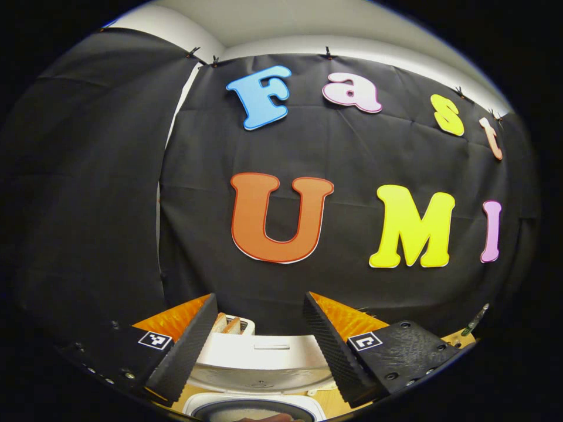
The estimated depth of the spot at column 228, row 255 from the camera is 0.568 m.
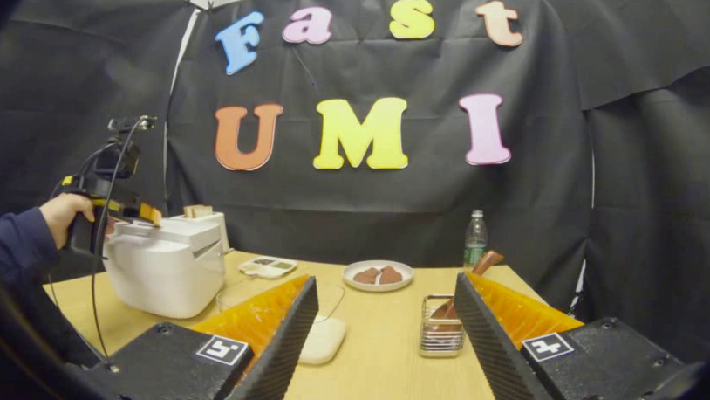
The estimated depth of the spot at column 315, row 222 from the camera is 1.055 m.
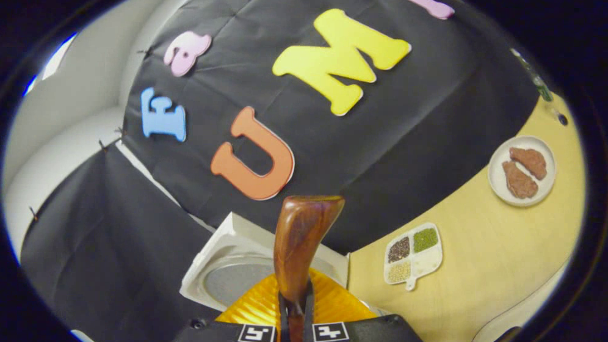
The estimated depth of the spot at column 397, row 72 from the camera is 0.442 m.
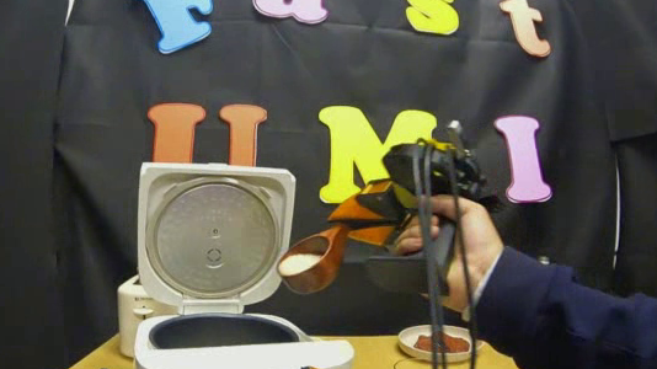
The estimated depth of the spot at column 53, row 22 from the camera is 0.839 m.
